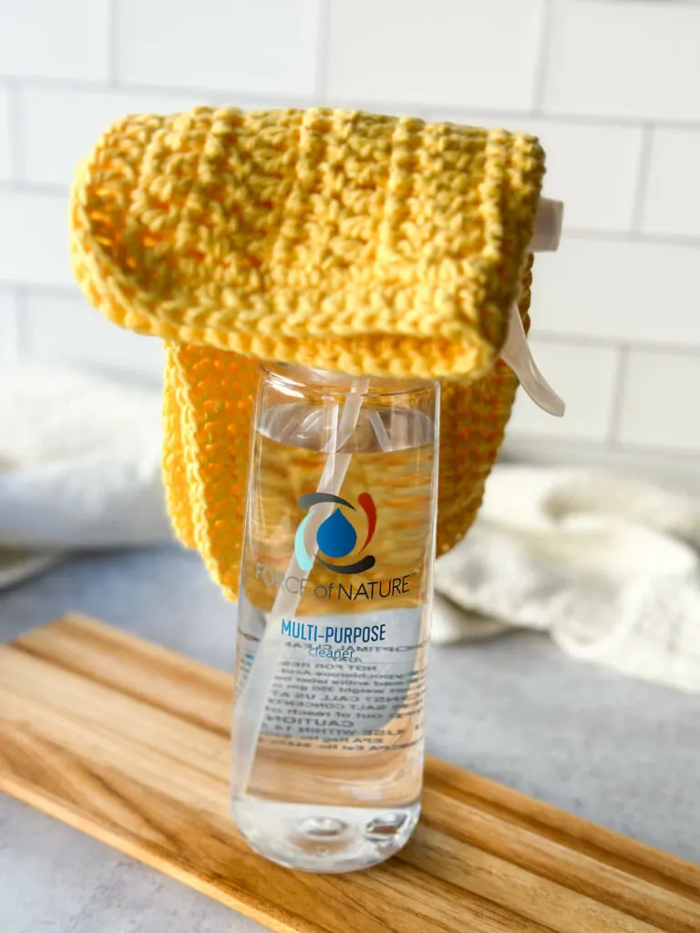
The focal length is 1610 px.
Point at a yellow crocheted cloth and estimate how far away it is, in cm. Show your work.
Pixel: (310, 279)
Endpoints: (75, 271), (527, 282)
Apparent span = √((527 - 75)² + (282 - 271)²) = 452 px
True span ≈ 13.6 cm
Depth = focal length × true span / apparent span = 1610 × 13.6 / 452 = 48.4 cm
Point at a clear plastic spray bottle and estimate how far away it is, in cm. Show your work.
Pixel: (344, 608)
Endpoints: (302, 868), (544, 201)
Apparent span = √((544 - 302)² + (868 - 201)²) = 710 px
True span ≈ 24.5 cm
Depth = focal length × true span / apparent span = 1610 × 24.5 / 710 = 55.6 cm
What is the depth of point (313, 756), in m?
0.573
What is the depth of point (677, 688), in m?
0.746
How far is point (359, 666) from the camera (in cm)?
55.8
